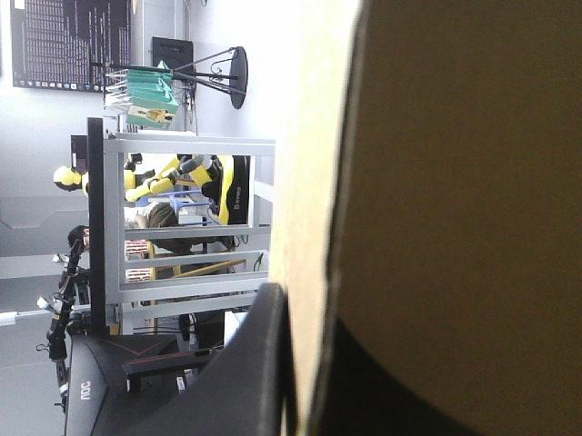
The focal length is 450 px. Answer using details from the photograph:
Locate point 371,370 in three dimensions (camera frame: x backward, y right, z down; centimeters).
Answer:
(-7.5, 1.4, 2.9)

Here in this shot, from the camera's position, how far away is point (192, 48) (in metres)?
4.602

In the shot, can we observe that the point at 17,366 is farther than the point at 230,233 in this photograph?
Yes

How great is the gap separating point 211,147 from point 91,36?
3678 mm

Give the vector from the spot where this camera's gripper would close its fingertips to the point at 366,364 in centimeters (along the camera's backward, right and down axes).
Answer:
(4.3, 1.2, -0.3)

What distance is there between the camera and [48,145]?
4419 mm

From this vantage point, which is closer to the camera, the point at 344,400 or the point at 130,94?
the point at 344,400

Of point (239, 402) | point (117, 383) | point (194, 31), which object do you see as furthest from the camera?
point (194, 31)

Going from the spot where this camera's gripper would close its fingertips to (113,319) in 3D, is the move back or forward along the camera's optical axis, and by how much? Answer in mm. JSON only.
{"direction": "forward", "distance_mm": 1371}

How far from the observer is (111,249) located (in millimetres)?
1486

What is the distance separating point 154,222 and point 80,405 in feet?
7.822

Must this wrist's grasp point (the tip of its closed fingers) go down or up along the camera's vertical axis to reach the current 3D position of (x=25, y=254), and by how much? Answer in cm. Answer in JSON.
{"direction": "down", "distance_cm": 54.4}

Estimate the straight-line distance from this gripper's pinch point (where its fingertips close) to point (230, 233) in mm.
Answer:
2293

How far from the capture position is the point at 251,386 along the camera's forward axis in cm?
7.1

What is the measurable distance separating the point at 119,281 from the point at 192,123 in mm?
3326

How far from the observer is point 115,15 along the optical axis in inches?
179.46

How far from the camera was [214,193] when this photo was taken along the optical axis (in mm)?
3224

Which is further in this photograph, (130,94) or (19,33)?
(19,33)

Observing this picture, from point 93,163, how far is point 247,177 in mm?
1589

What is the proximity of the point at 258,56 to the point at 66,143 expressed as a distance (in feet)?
8.166

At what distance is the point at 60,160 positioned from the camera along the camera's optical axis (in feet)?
14.620

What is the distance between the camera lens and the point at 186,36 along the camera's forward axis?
479.6cm

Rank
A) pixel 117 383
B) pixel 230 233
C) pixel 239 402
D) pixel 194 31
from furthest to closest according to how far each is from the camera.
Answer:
pixel 194 31, pixel 230 233, pixel 117 383, pixel 239 402

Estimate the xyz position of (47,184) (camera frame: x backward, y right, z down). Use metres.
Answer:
(-4.439, -2.343, -0.108)

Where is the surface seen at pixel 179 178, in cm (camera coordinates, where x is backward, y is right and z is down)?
(-317.2, -76.0, -12.3)

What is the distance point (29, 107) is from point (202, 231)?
3060 millimetres

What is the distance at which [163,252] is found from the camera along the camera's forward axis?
10.423ft
